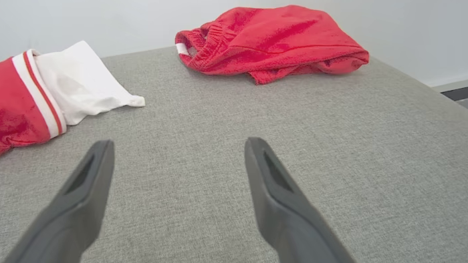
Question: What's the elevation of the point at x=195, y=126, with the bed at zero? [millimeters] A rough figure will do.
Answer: around 0 millimeters

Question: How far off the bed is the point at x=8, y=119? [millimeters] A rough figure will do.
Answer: around 32 millimeters

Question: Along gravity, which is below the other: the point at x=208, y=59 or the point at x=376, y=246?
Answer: the point at x=376, y=246

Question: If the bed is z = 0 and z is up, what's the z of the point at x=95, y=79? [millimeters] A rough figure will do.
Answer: around 20 millimeters

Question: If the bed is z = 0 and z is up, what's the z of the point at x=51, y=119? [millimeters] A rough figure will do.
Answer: around 21 millimeters

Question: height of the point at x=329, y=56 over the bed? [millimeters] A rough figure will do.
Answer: around 24 millimeters

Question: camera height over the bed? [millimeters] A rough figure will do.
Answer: around 170 millimeters

